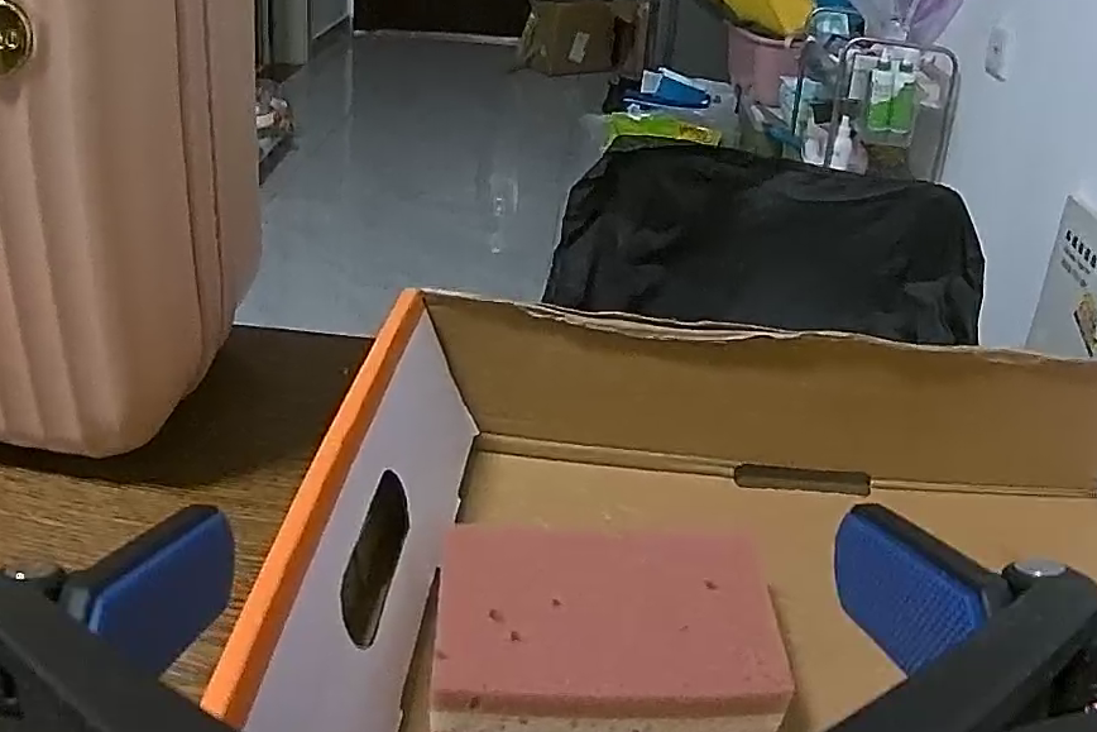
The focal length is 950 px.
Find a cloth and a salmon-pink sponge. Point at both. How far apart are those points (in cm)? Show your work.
Cloth: at (671, 230), depth ~ 111.4 cm
Salmon-pink sponge: at (574, 641), depth ~ 24.8 cm
Difference in the image plane ~ 21.8 cm
Depth difference = 111.4 - 24.8 = 86.6 cm
Straight-line distance = sqrt(difference in the image plane**2 + depth difference**2) = sqrt(21.8**2 + 86.6**2) = 89.3 cm
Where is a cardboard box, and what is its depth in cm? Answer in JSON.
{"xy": [489, 414], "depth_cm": 37.3}
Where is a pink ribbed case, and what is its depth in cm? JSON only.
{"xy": [33, 253], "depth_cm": 29.1}
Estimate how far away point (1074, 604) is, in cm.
8.4
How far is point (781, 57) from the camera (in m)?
2.29
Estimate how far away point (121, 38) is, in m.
0.27
